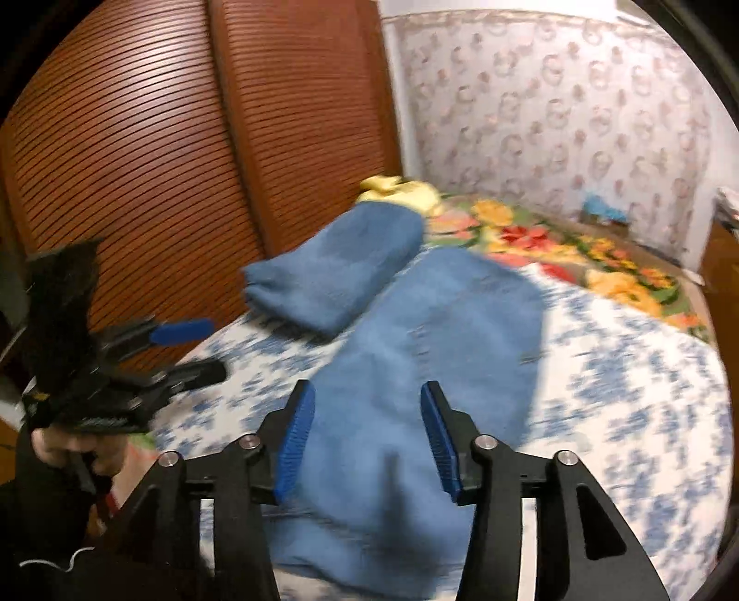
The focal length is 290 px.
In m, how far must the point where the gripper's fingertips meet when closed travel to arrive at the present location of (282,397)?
0.191

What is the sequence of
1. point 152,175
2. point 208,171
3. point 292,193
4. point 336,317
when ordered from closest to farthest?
point 336,317, point 152,175, point 208,171, point 292,193

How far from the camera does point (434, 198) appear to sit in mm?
1143

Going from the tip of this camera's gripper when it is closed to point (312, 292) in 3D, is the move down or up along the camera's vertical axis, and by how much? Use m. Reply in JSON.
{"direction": "up", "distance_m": 0.067}

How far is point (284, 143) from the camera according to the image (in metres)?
0.761

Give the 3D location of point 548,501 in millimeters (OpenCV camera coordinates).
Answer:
(53, 54, 60)

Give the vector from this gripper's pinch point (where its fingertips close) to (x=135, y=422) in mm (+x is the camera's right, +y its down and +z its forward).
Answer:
(-161, 36, 15)

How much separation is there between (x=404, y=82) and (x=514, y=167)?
98.5 cm

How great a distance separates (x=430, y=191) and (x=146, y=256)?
1.079 metres

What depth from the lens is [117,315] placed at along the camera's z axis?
0.547 metres

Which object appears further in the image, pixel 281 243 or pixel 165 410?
pixel 281 243

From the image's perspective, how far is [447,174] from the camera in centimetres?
187.5

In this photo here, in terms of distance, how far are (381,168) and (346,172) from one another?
0.725ft

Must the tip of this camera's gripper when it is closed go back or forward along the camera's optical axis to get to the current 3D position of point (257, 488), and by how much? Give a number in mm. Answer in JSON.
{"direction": "back", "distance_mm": 63}

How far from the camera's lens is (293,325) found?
0.378m

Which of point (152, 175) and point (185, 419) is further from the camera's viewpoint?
point (152, 175)

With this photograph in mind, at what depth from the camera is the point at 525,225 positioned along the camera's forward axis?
1061 millimetres

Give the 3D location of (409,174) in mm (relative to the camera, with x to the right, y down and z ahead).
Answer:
(328, -1101, 2060)

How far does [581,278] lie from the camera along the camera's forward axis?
0.758 metres

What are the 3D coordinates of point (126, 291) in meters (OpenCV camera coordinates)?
(-0.618, -0.064, 0.559)

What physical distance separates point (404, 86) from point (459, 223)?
137.2 cm

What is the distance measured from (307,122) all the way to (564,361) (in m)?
0.955

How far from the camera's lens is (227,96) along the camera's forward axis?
1.828 ft

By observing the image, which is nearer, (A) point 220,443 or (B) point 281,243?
(A) point 220,443

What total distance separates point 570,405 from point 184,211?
88.0 cm

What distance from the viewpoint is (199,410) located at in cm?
28.7

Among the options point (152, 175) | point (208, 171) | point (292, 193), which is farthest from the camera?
point (292, 193)
